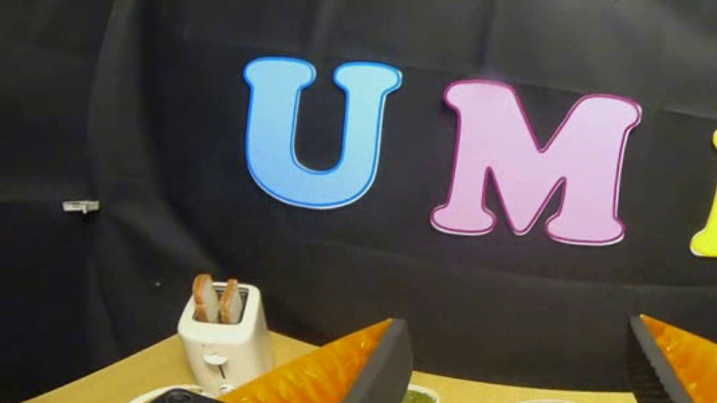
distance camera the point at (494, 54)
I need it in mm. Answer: 670 millimetres
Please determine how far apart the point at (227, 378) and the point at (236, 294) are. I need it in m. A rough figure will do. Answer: 0.16 metres
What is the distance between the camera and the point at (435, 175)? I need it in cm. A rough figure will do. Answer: 74 centimetres
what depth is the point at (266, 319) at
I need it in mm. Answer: 915 millimetres
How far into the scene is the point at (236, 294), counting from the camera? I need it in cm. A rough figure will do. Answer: 71 centimetres
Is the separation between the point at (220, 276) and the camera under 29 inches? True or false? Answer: False
